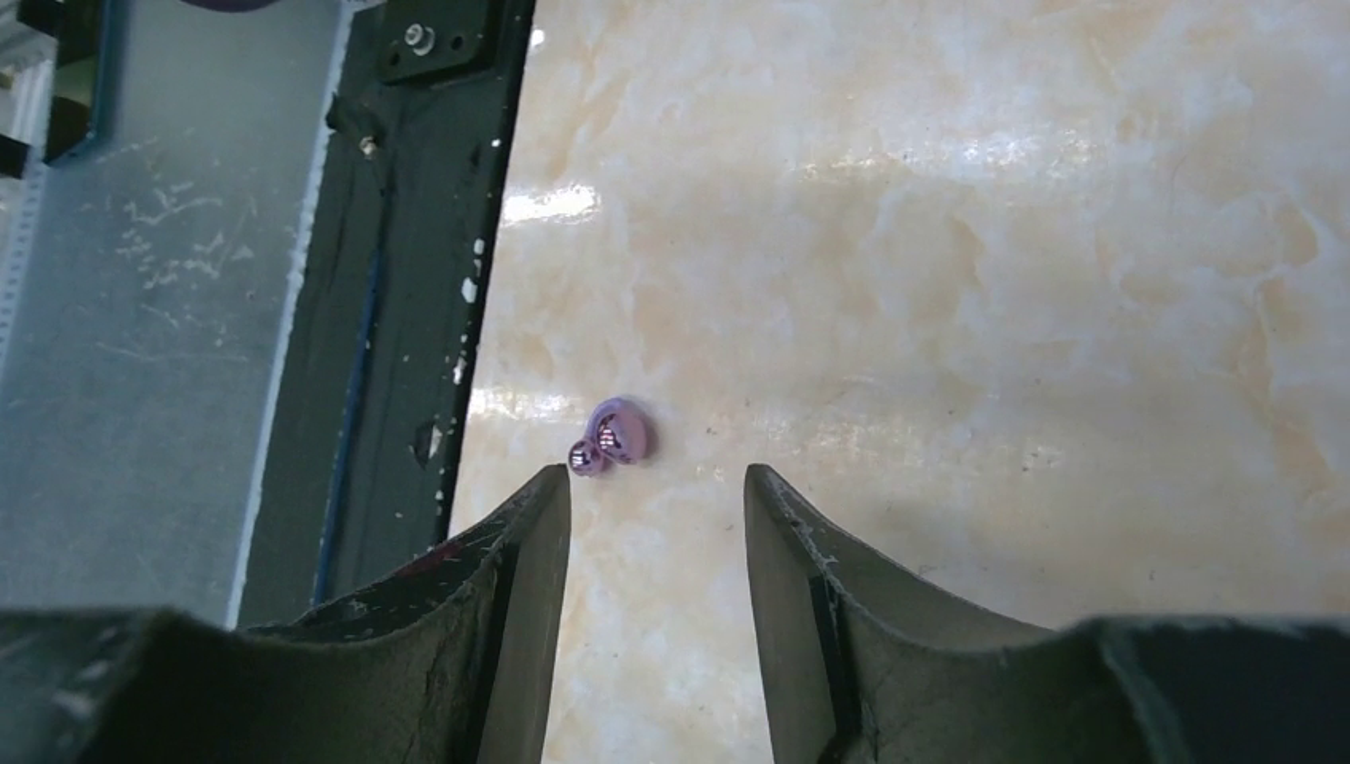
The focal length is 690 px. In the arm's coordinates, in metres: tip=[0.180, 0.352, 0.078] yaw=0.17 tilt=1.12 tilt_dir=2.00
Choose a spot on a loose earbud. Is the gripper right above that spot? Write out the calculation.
Loose earbud: pixel (613, 435)
Where the gripper would land: (763, 492)
Gap right in the picture ≈ -0.047 m
Gap up in the picture ≈ 0.019 m
Picture right, in the arm's axes = (cos(yaw), sin(yaw)) = (cos(0.17), sin(0.17)) = (0.986, 0.169)
Picture up, in the arm's axes = (-sin(yaw), cos(yaw)) = (-0.169, 0.986)
Move = gap right × picture right + gap up × picture up = -0.047 × (0.986, 0.169) + 0.019 × (-0.169, 0.986) = (-0.050, 0.011) m
New position = tip + move = (0.180, 0.352) + (-0.050, 0.011) = (0.130, 0.363) m
Length of the move = √((-0.050)² + 0.011²) = 0.051 m
Lined up (within 0.02 m)? 0.051 ≥ 0.02, so no
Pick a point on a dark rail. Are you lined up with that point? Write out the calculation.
Dark rail: pixel (398, 239)
Where the gripper would land: (763, 492)
Gap right in the picture ≈ -0.170 m
Gap up in the picture ≈ 0.114 m
Picture right, in the arm's axes = (cos(yaw), sin(yaw)) = (cos(0.17), sin(0.17)) = (0.986, 0.169)
Picture up, in the arm's axes = (-sin(yaw), cos(yaw)) = (-0.169, 0.986)
Move = gap right × picture right + gap up × picture up = -0.170 × (0.986, 0.169) + 0.114 × (-0.169, 0.986) = (-0.187, 0.084) m
New position = tip + move = (0.180, 0.352) + (-0.187, 0.084) = (-0.007, 0.436) m
Length of the move = √((-0.187)² + 0.084²) = 0.205 m
Lined up (within 0.02 m)? 0.205 ≥ 0.02, so no
